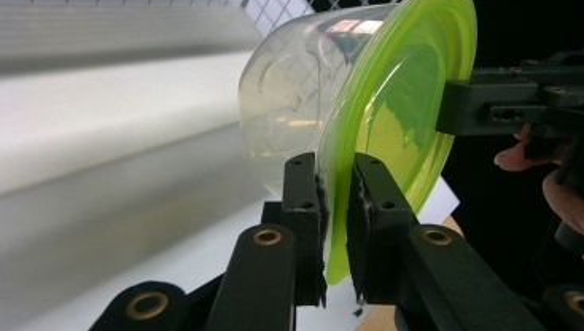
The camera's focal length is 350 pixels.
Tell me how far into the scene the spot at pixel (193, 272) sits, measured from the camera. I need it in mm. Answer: 265 mm, roughly.
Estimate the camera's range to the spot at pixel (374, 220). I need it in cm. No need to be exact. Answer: 7 cm from the camera.
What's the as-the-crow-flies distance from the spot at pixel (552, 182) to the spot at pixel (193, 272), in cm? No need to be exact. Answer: They're about 25 cm apart.
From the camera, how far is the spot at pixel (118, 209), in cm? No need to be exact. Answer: Maybe 26 cm.
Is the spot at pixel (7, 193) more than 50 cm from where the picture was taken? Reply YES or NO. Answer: NO.
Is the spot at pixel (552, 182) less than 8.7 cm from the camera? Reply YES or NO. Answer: NO.
